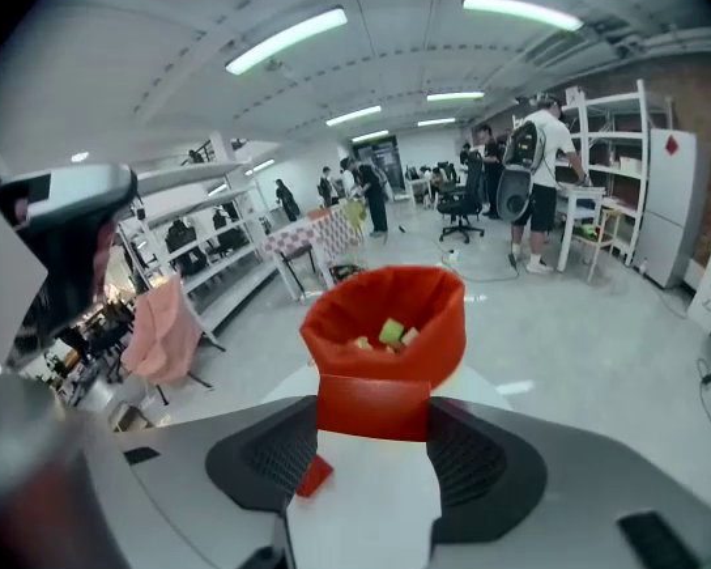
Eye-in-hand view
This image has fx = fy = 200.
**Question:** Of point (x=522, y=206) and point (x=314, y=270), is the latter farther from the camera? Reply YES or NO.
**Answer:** YES

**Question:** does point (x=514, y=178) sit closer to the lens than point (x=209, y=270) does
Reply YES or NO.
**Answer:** YES

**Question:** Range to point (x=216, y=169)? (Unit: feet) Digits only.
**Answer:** 7.2

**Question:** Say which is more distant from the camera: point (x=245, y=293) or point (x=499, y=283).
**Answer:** point (x=245, y=293)

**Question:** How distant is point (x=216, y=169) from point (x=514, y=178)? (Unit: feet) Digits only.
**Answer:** 11.1

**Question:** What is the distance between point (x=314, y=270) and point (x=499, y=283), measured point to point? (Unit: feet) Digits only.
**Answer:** 7.4

